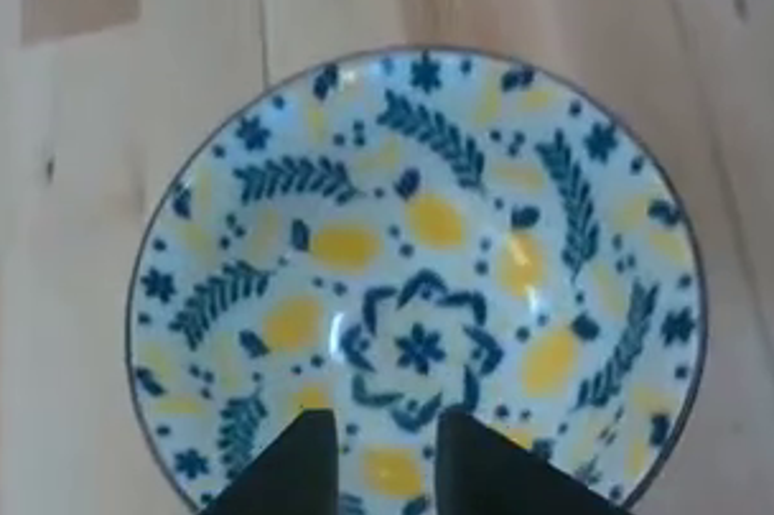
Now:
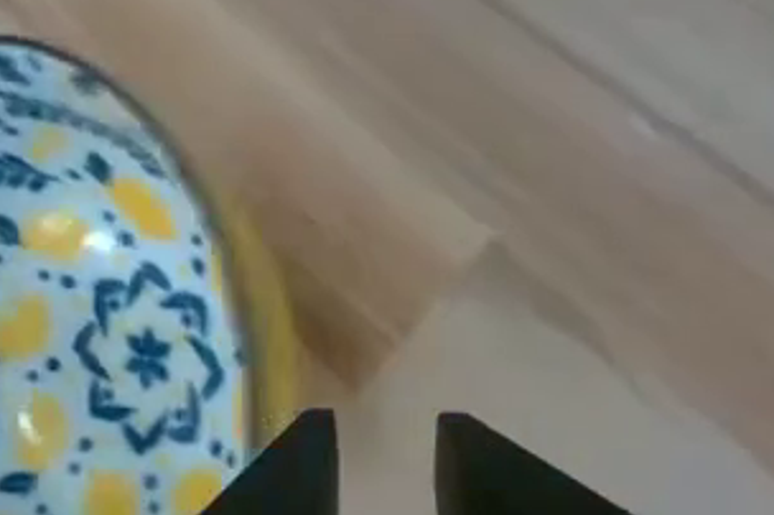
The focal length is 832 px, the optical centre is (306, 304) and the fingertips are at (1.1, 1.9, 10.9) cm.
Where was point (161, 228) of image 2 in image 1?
[448, 237]
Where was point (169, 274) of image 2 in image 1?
[447, 278]
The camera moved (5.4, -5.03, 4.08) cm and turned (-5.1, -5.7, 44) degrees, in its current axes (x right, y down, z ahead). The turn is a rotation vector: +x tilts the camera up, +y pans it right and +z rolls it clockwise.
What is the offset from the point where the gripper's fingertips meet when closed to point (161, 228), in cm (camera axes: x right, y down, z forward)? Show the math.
Same point in image 1: (448, 237)
Lens distortion: small
Without the rotation = (448, 237) rotated by (5.1, 5.7, -44) degrees = (412, 53)
Parallax in x = 412 - 161 = 251 px
Pixels from centre = 412 - 306 = 106 px
Depth = (focal length × move right - pixels from centre × move ahead) / parallax = (832 × 5.4 - 106 × 4.08) / 251 = (4492.8 - 432.48) / 251 = 4060.32 / 251 = 16.2 cm
Right of the camera = (x - centre x) × depth / focal length = (161 - 306) × 16.2 / 832 = -2.8 cm
Down from the camera = (y - centre y) × depth / focal length = (228 - 304) × 16.2 / 832 = -1.5 cm
Offset = (right, down, depth) - fingertips = (-2.8, -1.5, 16.2) - (1.1, 1.9, 10.9) = (-3.9, -3.4, 5.3) cm
If I closed now, would that point be between the fingertips? no
